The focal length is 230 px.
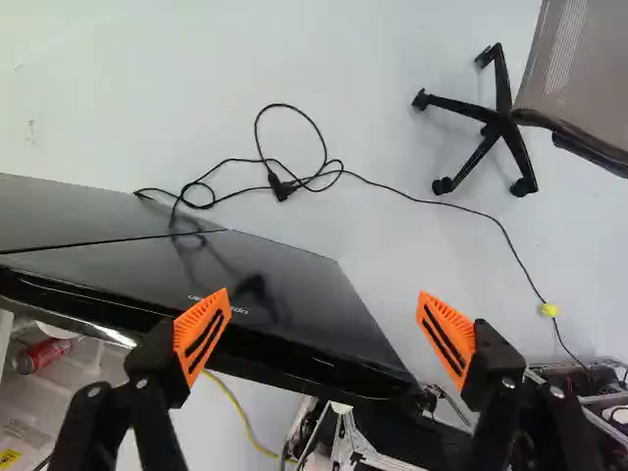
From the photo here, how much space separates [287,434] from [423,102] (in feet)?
5.13

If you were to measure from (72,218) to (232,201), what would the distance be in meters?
0.60

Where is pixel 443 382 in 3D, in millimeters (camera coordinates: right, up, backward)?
(562, -643, -1094)

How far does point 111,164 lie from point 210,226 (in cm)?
53.6

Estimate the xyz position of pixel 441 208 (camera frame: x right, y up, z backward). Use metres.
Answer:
(0.525, 0.163, -1.046)

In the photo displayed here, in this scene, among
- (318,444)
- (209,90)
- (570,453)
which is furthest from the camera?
(209,90)

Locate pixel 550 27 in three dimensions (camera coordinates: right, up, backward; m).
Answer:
(0.507, 0.483, -0.490)

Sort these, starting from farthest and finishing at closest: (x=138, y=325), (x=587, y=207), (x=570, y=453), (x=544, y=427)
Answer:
(x=587, y=207)
(x=138, y=325)
(x=544, y=427)
(x=570, y=453)

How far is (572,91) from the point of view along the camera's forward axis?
18.94 inches

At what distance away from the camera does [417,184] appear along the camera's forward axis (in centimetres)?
103.1

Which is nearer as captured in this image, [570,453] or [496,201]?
[570,453]

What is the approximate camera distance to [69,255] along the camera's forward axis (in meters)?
0.28

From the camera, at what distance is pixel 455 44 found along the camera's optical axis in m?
0.99

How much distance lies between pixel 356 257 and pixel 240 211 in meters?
0.54

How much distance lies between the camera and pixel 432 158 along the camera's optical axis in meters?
1.03

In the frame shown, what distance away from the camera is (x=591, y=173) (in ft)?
3.52

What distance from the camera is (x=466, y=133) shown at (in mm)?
1026

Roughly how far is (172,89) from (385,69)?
34.69 inches

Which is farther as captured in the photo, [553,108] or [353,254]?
[353,254]

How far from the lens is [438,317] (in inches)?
5.83

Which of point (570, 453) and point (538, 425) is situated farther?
point (538, 425)

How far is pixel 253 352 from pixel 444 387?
1203 mm

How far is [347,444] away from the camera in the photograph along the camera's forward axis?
0.54 meters
